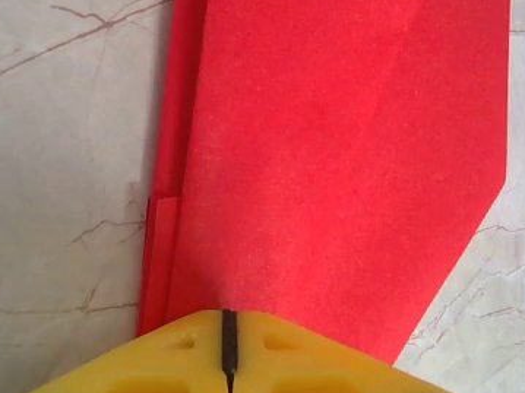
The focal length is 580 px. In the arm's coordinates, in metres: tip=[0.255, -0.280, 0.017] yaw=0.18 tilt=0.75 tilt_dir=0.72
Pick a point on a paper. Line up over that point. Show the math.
Paper: pixel (351, 67)
Going straight down, the gripper lands at: (216, 336)
Offset right in the image ~ 0.027 m
Offset up in the image ~ 0.045 m
Image right, in the arm's axes = (cos(yaw), sin(yaw)) = (cos(0.18), sin(0.18)) = (0.984, 0.179)
Image up, in the arm's axes = (-sin(yaw), cos(yaw)) = (-0.179, 0.984)
Move = offset right * image right + offset up * image up = 0.027 * (0.984, 0.179) + 0.045 * (-0.179, 0.984) = (0.019, 0.049) m
Goal = tip + move = (0.255, -0.280) + (0.019, 0.049) = (0.274, -0.231) m
Length of the move = sqrt(0.019**2 + 0.049**2) = 0.053 m
Lined up before moving (within 0.02 m)? 0.053 >= 0.02, so no
